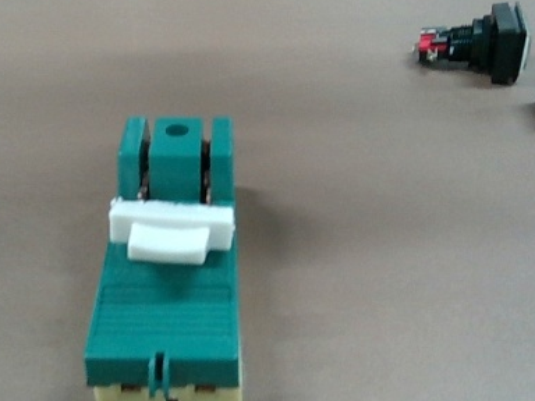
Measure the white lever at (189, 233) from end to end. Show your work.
Actual size: about 3.8 cm
Edges: (111, 228), (233, 236)
Apparent size = sqrt((233 - 111)^2 + (236 - 228)^2) = 122 px
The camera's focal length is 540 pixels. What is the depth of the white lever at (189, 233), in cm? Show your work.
Distance from the camera = focal length * actual size / apparent size = 540 * 3.8 / 122 = 16.8 cm
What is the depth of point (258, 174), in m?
0.261
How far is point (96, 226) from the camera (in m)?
0.234
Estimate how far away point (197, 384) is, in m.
0.152
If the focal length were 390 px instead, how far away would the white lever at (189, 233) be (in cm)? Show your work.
Distance from the camera = focal length * actual size / apparent size = 390 * 3.8 / 122 = 12.1 cm
